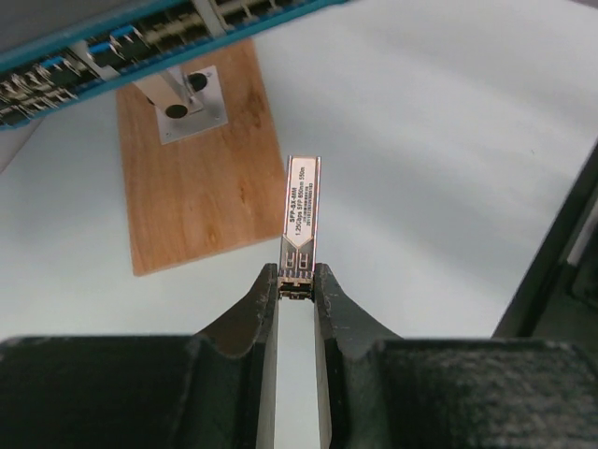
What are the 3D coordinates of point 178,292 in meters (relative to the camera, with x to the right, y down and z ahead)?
(-0.155, 0.081, 0.457)

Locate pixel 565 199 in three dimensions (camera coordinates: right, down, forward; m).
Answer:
(0.303, -0.032, 0.415)

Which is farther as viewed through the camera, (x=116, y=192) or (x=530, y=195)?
(x=116, y=192)

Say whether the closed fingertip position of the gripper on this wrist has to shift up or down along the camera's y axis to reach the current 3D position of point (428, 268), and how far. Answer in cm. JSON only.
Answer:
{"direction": "down", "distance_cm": 3.0}

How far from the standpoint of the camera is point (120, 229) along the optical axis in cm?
49.1

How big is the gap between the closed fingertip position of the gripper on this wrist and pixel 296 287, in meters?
0.012

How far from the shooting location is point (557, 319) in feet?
1.250

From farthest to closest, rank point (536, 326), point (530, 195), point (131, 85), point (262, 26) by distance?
1. point (131, 85)
2. point (530, 195)
3. point (536, 326)
4. point (262, 26)

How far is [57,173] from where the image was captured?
0.531 m

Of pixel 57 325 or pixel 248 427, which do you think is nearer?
pixel 248 427

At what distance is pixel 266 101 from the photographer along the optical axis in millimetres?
500

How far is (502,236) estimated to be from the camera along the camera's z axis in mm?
416

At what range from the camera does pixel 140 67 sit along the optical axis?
0.690 feet

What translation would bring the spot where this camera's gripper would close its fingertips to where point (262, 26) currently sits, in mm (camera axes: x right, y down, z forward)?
(-21, -130, 53)

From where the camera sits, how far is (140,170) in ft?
1.643

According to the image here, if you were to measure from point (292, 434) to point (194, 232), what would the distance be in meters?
0.262

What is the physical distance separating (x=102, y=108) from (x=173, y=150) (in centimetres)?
15.3

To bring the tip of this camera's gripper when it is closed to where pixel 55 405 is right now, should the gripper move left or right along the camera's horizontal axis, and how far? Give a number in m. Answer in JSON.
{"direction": "left", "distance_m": 0.019}

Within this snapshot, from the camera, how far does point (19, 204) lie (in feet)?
1.731

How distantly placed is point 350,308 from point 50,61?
0.628ft

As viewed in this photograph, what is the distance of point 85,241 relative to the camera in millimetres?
495

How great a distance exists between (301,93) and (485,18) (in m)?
0.268

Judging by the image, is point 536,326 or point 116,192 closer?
point 536,326

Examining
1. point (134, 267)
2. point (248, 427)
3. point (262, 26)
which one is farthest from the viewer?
point (134, 267)

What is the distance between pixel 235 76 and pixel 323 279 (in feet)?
1.535

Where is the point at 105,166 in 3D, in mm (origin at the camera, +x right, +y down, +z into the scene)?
(-283, -87, 520)

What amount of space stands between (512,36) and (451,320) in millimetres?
378
